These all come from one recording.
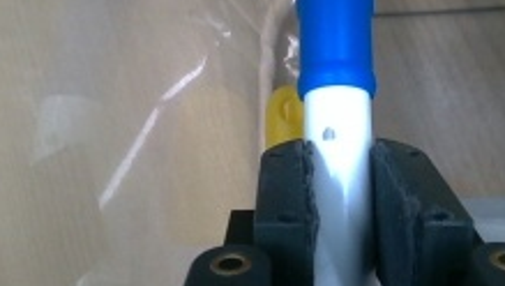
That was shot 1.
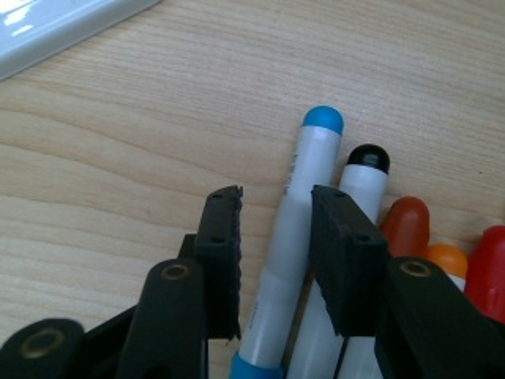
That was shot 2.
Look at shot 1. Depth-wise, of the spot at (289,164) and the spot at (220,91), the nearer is the spot at (289,164).
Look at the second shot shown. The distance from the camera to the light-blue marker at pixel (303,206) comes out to 11.8 centimeters.
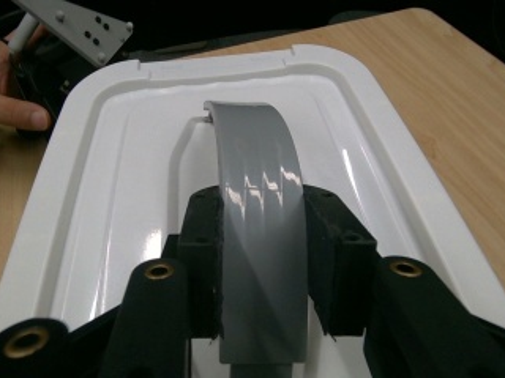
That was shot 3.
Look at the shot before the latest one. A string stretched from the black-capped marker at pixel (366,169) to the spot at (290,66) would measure 5.2 centimeters.
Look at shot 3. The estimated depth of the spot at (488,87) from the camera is 41.5 centimeters.
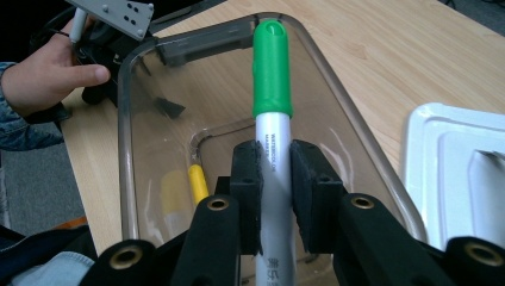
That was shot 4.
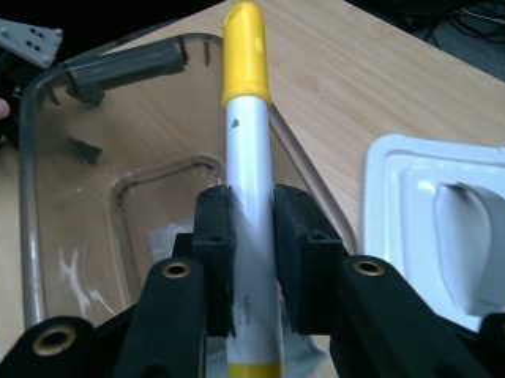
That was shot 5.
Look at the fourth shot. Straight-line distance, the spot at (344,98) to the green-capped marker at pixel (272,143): 10.5 centimeters.
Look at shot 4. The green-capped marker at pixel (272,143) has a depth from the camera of 10.2 centimeters.
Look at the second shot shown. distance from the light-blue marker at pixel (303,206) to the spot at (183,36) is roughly 8.3 centimeters
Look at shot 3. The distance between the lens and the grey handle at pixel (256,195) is 9.9 centimeters.
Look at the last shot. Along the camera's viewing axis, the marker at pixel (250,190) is 10.2 centimeters out.
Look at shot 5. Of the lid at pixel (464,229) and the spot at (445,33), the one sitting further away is the spot at (445,33).
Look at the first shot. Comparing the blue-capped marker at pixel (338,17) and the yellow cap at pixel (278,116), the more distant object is the yellow cap.
